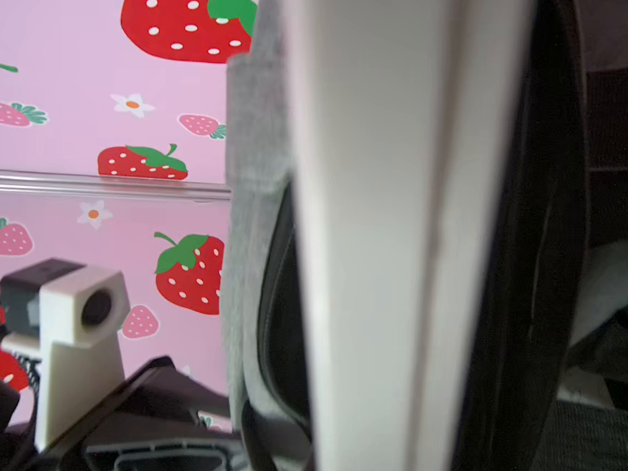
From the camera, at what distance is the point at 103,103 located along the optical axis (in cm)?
65.7

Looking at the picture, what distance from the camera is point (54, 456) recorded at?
18.1 centimetres

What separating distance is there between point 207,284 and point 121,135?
0.345 m

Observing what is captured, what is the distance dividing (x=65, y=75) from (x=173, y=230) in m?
0.388

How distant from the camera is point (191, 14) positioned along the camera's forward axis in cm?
49.7

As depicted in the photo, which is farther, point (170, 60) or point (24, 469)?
point (170, 60)

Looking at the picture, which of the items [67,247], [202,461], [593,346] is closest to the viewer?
[593,346]

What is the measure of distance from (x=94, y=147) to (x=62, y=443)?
706 mm

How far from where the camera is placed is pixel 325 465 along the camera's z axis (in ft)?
0.201

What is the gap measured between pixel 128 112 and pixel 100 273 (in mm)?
593

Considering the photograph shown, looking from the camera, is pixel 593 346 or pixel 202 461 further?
pixel 202 461

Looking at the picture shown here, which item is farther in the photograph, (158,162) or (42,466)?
(158,162)

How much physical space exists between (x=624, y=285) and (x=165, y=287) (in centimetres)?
87.4

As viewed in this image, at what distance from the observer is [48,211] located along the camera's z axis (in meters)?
0.857

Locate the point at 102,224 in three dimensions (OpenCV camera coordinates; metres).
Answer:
(-0.451, -0.022, 0.879)

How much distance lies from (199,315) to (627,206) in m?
0.867

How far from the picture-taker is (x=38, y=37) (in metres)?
0.528

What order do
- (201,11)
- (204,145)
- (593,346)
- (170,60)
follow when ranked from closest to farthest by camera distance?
(593,346) → (201,11) → (170,60) → (204,145)

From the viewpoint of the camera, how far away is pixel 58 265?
0.178 meters

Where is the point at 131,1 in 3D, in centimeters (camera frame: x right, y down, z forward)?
(-21.7, -26.6, 48.0)

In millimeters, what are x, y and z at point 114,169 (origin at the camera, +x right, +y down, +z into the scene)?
(-415, -133, 853)

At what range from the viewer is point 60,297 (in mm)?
159

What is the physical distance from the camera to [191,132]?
743 mm
